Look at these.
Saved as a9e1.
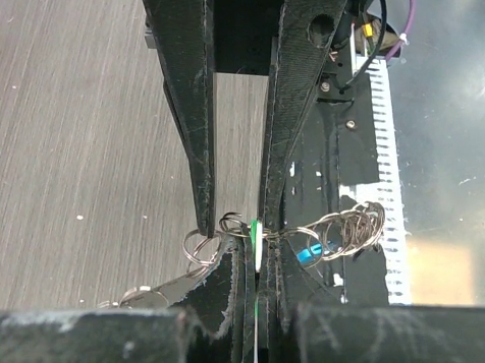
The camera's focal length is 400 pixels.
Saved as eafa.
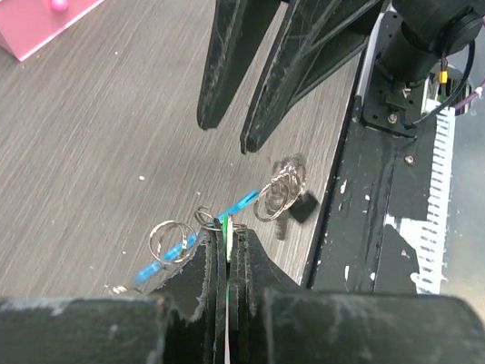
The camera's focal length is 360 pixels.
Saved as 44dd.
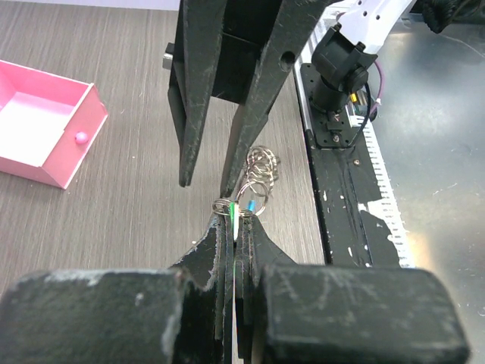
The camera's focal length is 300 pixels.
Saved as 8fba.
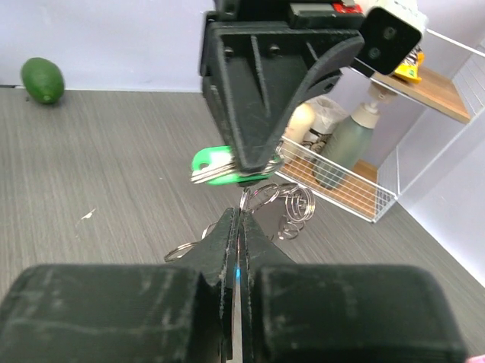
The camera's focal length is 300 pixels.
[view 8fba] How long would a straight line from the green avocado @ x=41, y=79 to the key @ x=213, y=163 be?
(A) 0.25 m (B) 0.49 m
B

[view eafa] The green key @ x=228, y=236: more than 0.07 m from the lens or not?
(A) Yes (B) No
A

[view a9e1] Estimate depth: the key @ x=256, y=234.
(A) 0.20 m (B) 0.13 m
B

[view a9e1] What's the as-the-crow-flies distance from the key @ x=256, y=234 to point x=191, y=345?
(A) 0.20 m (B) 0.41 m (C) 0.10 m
C

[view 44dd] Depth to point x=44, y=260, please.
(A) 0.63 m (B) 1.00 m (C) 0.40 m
C

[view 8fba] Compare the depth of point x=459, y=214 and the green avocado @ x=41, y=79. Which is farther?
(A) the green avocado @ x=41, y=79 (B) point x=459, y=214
B

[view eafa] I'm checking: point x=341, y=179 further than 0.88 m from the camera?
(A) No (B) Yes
A

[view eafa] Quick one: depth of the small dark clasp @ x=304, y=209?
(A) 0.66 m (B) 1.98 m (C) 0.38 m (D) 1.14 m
C

